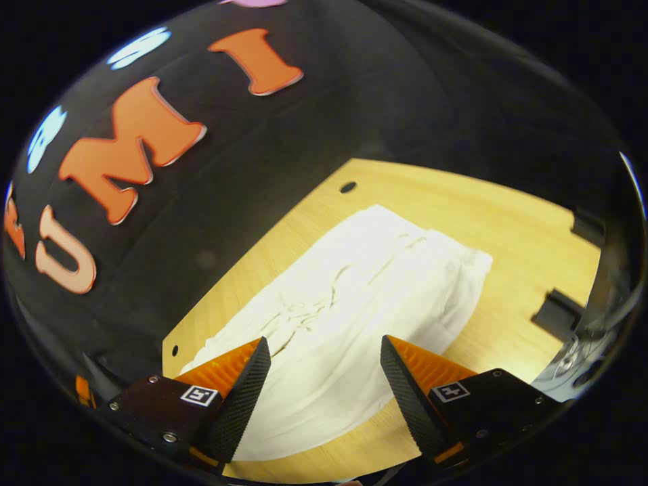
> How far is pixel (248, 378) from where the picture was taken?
Roughly 8.8 cm from the viewpoint.
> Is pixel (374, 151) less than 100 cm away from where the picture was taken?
Yes
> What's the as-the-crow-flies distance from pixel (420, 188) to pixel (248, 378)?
Looks like 49.6 cm.
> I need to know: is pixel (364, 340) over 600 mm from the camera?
No
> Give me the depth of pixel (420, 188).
It's roughly 44.6 cm from the lens.
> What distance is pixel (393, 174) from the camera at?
Pixel (393, 174) sits about 53.9 cm away.
